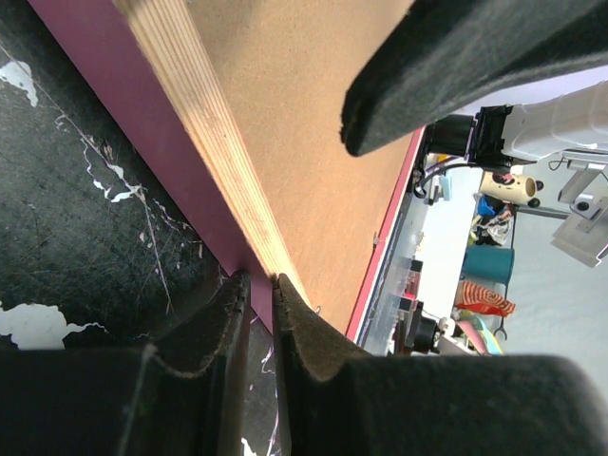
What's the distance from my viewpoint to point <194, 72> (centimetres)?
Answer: About 8.0 centimetres
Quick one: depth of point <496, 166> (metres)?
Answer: About 0.608 metres
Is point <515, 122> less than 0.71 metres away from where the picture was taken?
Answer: Yes
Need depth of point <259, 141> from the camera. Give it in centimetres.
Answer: About 14.2 centimetres
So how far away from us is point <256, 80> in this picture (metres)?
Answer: About 0.131 metres
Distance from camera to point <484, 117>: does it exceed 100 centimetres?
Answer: No
